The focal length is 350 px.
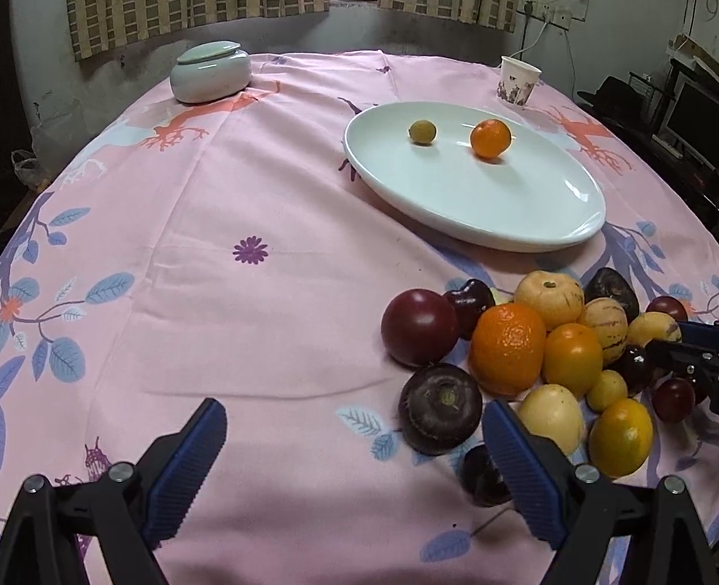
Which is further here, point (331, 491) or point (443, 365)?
point (443, 365)

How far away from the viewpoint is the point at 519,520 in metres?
0.122

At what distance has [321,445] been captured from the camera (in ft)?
0.505

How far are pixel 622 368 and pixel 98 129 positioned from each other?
1606mm

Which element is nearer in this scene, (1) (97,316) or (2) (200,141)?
(1) (97,316)

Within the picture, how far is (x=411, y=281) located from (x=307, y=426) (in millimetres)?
114

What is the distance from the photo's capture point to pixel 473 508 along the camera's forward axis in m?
0.132

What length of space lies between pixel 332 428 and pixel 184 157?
320 mm

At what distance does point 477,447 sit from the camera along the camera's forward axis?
0.141 m

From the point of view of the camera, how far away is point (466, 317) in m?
0.187

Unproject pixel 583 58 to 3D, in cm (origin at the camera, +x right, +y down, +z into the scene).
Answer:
(93.4, -97.8, 97.2)

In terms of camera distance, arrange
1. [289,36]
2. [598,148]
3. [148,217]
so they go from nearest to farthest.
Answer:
[148,217]
[598,148]
[289,36]

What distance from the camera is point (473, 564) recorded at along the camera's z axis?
0.107 m

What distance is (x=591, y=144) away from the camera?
0.416m

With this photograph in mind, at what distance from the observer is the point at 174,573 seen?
0.098m

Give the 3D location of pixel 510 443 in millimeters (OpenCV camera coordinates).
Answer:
(44, 43, 88)

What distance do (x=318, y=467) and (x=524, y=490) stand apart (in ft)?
0.327

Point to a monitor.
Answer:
(705, 121)
